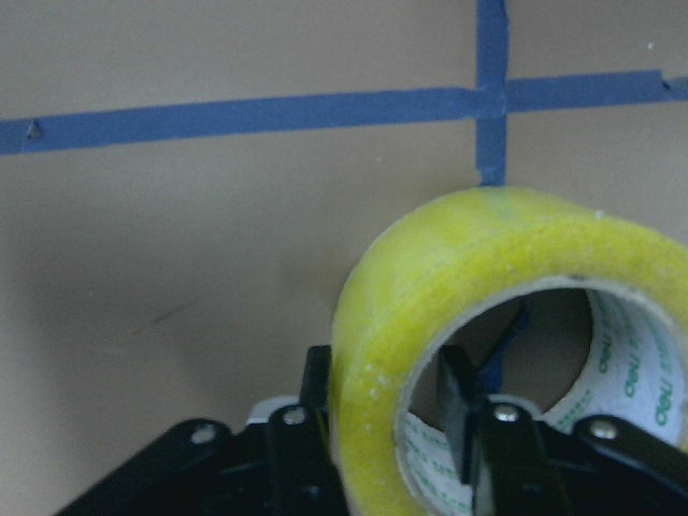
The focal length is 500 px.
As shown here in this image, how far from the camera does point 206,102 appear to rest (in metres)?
0.149

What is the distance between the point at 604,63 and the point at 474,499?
0.130 metres

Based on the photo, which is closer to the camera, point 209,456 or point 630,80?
point 209,456

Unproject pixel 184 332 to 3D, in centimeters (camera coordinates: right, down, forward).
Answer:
(-5.7, 2.6, 16.9)

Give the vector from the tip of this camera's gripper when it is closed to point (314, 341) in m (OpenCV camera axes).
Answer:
(-0.025, -0.009, 0.014)

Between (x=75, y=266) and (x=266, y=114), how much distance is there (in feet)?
0.256

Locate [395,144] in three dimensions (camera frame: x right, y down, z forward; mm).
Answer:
(13, -35, 156)

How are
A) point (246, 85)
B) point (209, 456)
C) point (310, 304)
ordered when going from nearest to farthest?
point (209, 456) < point (246, 85) < point (310, 304)

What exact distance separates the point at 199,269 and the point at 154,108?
51 mm

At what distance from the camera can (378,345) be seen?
113mm

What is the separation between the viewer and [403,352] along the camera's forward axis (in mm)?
113

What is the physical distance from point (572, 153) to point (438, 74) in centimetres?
5.0

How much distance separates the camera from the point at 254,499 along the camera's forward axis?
79 millimetres

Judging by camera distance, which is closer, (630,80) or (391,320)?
(391,320)

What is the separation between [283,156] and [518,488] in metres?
0.112

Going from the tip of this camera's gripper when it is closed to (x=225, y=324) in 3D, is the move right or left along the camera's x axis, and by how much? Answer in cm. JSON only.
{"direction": "left", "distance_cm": 5.4}

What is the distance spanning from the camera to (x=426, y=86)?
0.152 meters

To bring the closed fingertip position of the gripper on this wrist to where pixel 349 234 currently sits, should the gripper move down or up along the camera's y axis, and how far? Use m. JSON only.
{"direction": "up", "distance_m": 0.046}

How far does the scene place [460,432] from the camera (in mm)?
127

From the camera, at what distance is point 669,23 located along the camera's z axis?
0.151 m

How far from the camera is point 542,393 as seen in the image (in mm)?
185

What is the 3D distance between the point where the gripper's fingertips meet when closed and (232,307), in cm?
5.6

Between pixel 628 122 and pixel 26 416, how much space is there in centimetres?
22.4

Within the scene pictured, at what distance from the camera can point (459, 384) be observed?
0.131m

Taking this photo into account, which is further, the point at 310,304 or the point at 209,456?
the point at 310,304

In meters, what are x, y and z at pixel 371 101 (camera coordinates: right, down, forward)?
(0.006, -0.047, 0.152)

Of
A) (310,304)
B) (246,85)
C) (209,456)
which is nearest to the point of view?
(209,456)
